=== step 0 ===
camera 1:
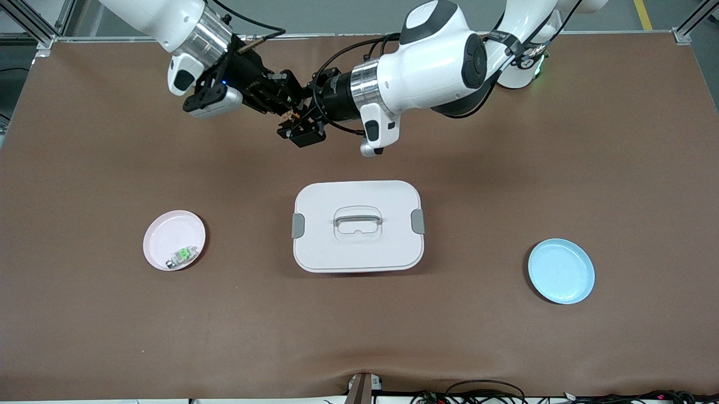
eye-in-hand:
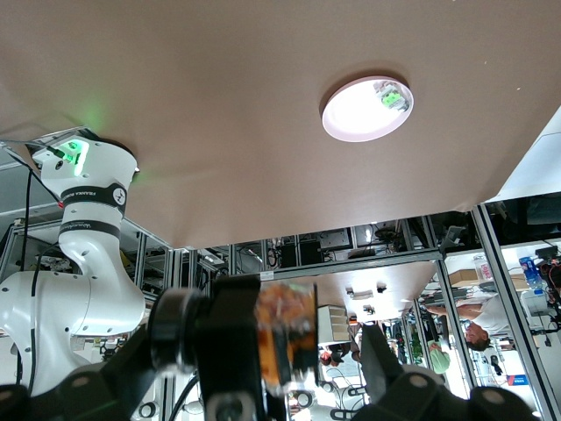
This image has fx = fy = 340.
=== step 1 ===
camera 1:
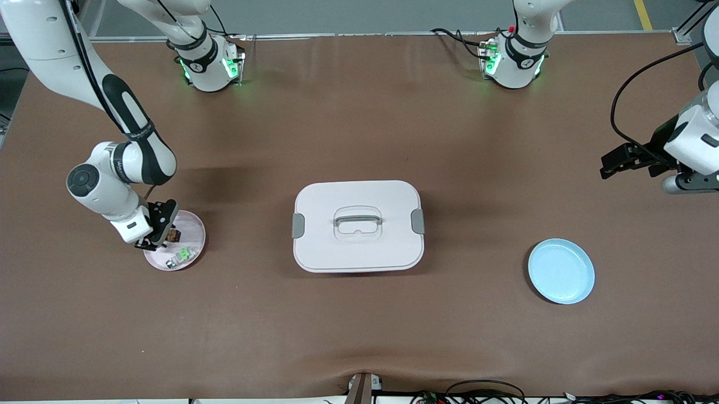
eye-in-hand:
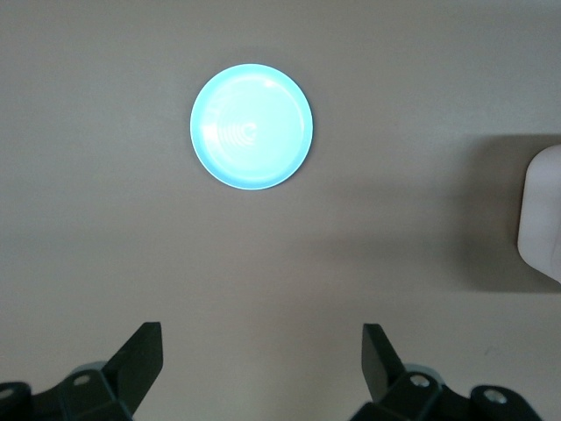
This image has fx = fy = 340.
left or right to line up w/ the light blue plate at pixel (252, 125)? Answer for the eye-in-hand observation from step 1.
left
